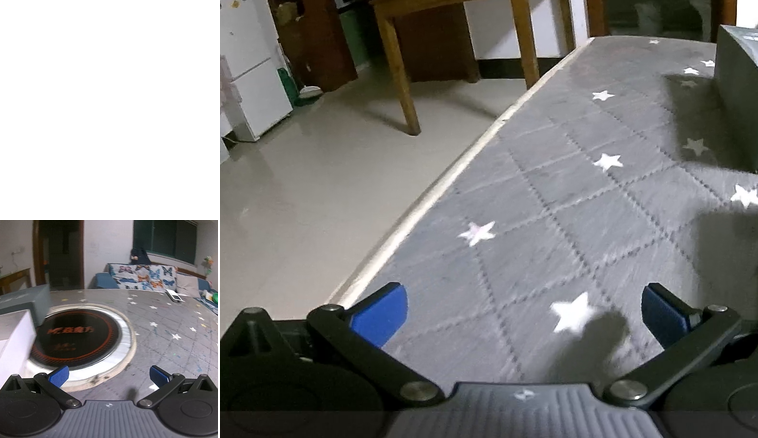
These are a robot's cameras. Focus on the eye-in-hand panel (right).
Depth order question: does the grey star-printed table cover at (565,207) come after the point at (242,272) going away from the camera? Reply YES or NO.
NO
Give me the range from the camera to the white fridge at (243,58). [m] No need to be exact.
About 2.28m
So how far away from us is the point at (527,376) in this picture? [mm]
About 149mm
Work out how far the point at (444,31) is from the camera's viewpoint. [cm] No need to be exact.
About 219cm
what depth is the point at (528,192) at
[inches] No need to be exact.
About 10in
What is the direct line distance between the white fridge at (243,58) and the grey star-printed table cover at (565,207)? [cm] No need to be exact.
About 325cm
